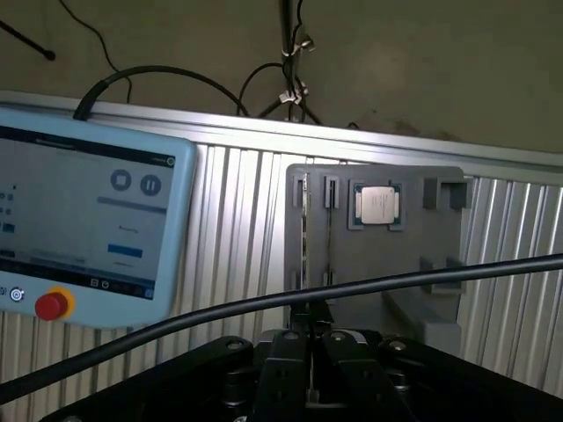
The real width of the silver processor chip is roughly 5cm.
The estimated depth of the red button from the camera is 37cm.
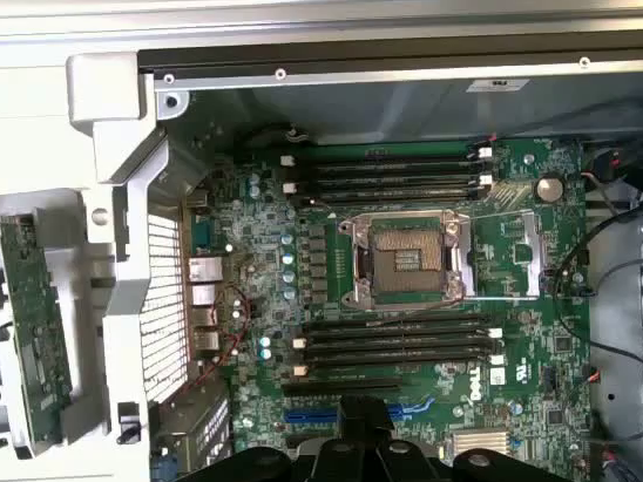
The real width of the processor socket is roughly 9cm.
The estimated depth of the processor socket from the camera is 36cm.
